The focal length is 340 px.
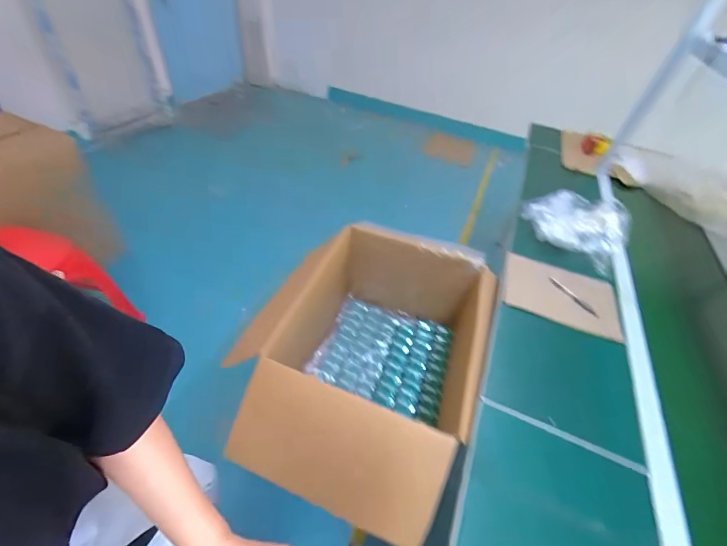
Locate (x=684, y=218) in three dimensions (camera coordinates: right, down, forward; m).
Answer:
(1.127, -0.189, 1.178)

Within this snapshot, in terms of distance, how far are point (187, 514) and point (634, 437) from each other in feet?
2.765

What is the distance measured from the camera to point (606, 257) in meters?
0.929

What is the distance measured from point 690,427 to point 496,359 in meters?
0.972

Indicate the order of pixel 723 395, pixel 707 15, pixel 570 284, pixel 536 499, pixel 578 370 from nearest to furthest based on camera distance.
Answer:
pixel 536 499, pixel 578 370, pixel 570 284, pixel 707 15, pixel 723 395

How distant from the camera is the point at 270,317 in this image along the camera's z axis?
1245mm

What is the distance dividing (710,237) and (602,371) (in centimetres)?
83.2

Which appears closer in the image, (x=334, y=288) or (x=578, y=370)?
(x=578, y=370)

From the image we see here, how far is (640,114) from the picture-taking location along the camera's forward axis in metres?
1.328

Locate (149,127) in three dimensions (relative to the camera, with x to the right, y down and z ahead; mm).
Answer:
(-1333, -909, 2097)

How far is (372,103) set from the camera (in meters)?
2.263

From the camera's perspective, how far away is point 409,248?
0.959m

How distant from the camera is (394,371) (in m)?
0.975

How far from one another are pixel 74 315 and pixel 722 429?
176.6 cm

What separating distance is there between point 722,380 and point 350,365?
131.1 centimetres

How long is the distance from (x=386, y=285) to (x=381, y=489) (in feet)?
2.038

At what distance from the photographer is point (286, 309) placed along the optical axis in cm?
125.7

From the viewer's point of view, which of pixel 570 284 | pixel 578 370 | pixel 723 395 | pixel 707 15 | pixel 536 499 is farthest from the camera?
pixel 723 395

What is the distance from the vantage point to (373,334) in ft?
3.522

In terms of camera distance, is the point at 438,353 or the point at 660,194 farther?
the point at 660,194

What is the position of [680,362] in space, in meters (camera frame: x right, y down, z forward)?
(1.203, 0.340, 1.272)

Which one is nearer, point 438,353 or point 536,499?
point 536,499

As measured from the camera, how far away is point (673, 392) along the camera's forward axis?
1272mm
